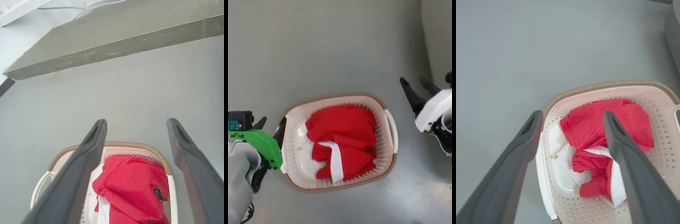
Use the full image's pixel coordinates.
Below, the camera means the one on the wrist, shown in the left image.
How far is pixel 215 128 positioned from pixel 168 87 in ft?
0.572

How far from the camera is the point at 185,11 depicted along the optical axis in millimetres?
441

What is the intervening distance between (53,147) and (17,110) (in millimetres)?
361

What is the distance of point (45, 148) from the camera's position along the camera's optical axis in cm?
59.7

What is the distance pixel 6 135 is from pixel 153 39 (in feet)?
2.487

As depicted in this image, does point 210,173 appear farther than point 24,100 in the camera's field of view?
No

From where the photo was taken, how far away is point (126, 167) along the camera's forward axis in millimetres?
318

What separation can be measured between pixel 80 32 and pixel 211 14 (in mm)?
518

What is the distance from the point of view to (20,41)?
824 mm

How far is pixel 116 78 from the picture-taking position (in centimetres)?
56.3

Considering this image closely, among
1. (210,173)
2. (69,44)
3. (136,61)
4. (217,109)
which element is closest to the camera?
(210,173)

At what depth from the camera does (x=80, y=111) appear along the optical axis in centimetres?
58.7

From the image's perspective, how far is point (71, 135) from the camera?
0.560 meters

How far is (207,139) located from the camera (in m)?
0.336

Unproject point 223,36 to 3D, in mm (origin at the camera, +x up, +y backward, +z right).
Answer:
(229, -417, 336)

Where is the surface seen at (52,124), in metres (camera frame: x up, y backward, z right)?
(-0.049, -0.634, -0.231)

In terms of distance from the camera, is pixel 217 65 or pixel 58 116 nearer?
pixel 217 65

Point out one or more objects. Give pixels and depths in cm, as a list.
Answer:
- low grey step (119, 53): 58.1 cm
- laundry basket (125, 144): 29.8 cm
